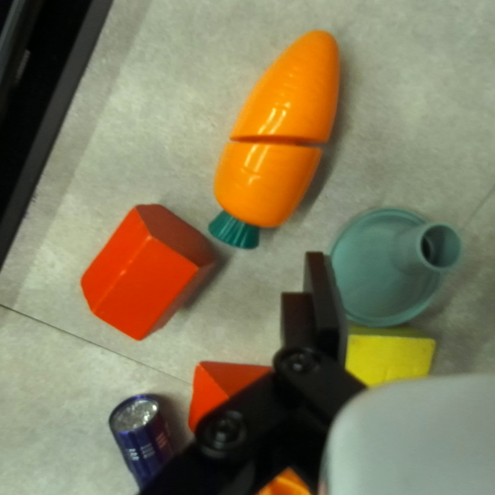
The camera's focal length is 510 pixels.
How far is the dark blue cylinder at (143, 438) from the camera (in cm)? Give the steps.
Actual size ≈ 2.3 cm
Edge pixels: (120, 449), (167, 428)
Apparent size = √((167 − 120)² + (449 − 428)²) = 51 px
Distance from the camera = focal length × actual size ÷ apparent size = 510 × 2.3 ÷ 51 = 23.0 cm
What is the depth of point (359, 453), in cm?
7.1
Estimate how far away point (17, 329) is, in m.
0.23
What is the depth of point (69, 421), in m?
0.26
